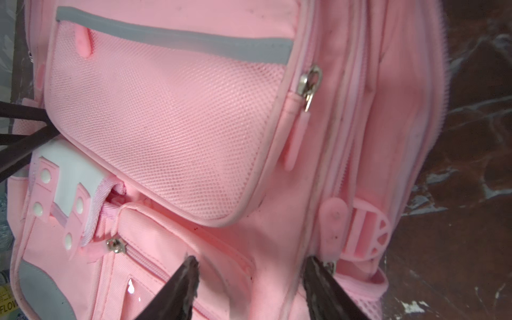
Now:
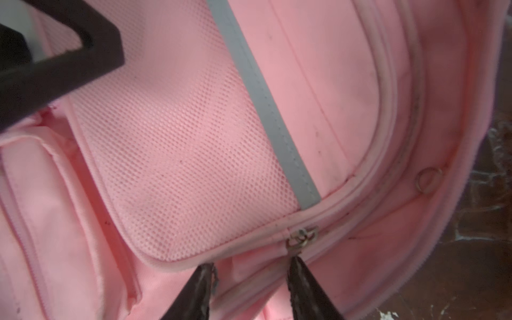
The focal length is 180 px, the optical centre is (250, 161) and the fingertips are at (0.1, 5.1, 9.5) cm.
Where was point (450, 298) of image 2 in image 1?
[504, 275]
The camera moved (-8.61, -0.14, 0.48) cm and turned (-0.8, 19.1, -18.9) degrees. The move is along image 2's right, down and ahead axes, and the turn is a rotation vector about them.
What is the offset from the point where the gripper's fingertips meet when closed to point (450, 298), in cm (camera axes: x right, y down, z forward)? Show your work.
Same point in image 1: (504, 275)
Lens distortion: small
With the camera's turn undone = (504, 275) rotated by (0.8, -19.1, 18.9) degrees = (346, 289)
Parallax in x = 346 − 450 = -104 px
Pixels from centre = 346 − 250 = 96 px
Depth = (focal length × move right − pixels from centre × move ahead) / parallax = (180 × (-8.61) − 96 × 0.48) / (-104) = (-1549.8 − 46.08) / (-104) = -1595.88 / (-104) = 15.3 cm
Right of the camera ≈ 17.1 cm
Down from the camera ≈ 10.9 cm
From the fingertips = (right, down, depth) − fingertips = (17.1, 10.9, 15.3) − (0.1, 5.1, 9.5) = (17.0, 5.8, 5.8) cm
Between the fingers? no
